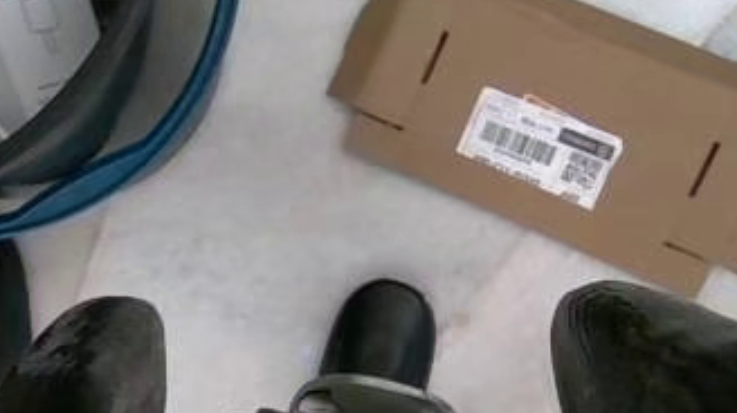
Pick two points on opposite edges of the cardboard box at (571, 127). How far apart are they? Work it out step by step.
Physical span ≈ 14.1 cm
Edge pixels: (530, 226), (617, 19)
Span in pixels = √((617 - 530)² + (226 - 19)²) = 225 px
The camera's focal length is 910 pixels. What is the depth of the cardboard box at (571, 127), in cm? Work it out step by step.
Depth = focal length × physical span / span in pixels = 910 × 14.1 / 225 = 57.0 cm
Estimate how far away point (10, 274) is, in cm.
62.2
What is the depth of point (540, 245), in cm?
59.2
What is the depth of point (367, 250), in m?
0.611
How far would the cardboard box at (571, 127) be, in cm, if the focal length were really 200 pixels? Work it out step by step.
Depth = focal length × physical span / span in pixels = 200 × 14.1 / 225 = 12.5 cm
